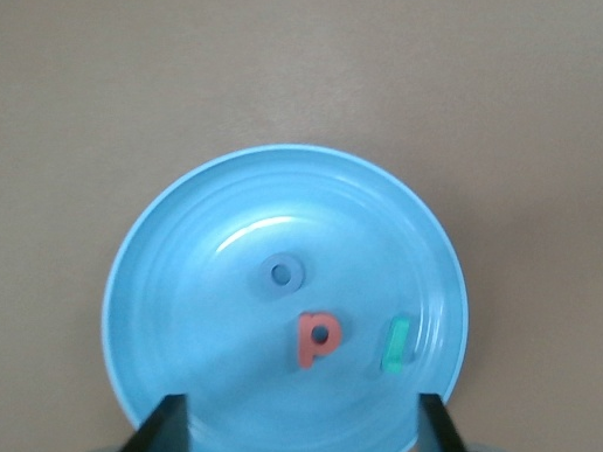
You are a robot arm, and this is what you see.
(1) Find the depth of the spot at (602, 395).
Solution: 27.9cm
(2) Find the depth of the blue plate at (182, 304).
Solution: 26.1cm
(3) Find the depth of the spot at (575, 394).
Solution: 27.9cm
(4) Find the depth of the spot at (477, 350).
Solution: 27.5cm
